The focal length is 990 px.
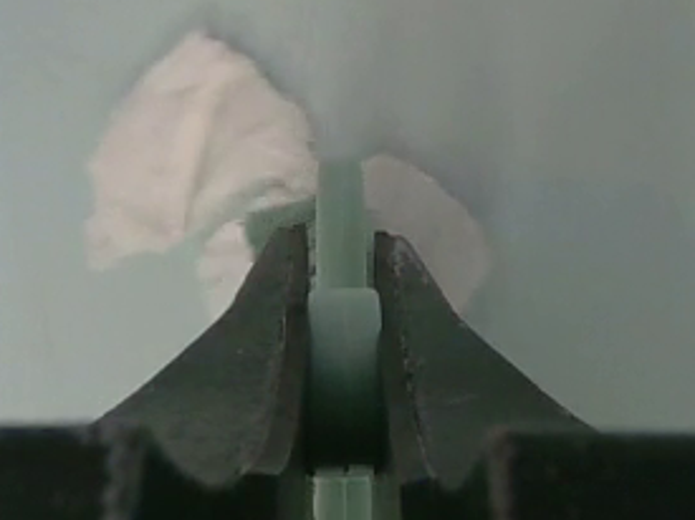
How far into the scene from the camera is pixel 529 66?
0.799 ft

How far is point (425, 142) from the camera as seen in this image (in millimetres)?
261

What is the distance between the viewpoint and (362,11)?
0.892 feet

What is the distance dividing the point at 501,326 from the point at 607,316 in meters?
0.03

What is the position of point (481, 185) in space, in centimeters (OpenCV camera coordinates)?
(3.4, -1.9, 25.2)

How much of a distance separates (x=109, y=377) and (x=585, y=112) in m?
0.18

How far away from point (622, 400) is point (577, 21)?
91 mm

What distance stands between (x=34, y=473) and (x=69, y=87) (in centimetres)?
32.7

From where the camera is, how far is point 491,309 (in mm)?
251

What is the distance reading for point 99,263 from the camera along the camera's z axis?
335mm

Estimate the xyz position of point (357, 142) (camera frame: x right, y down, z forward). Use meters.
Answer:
(0.003, -0.033, 0.274)

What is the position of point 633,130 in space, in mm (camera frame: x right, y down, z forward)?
(67, -31, 229)

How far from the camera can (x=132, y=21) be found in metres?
0.33

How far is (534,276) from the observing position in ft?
0.80

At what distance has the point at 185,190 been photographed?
1.006 ft

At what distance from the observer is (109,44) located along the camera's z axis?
0.33 metres

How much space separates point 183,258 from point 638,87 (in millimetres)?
151

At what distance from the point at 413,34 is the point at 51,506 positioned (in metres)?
0.24
